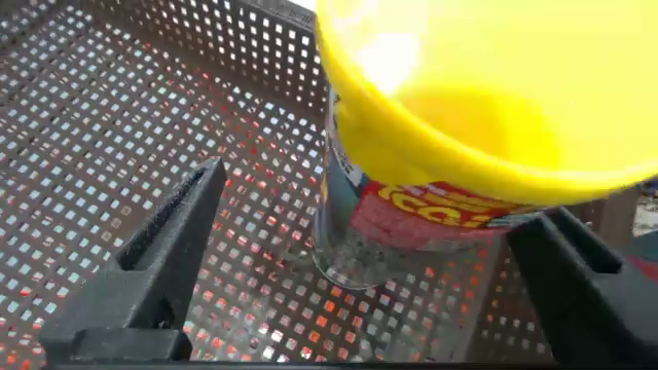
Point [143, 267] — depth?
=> 8.2 centimeters
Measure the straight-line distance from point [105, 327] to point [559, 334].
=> 10.5 centimeters
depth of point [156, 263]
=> 8.0 centimeters
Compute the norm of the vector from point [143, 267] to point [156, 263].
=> 0.5 centimeters
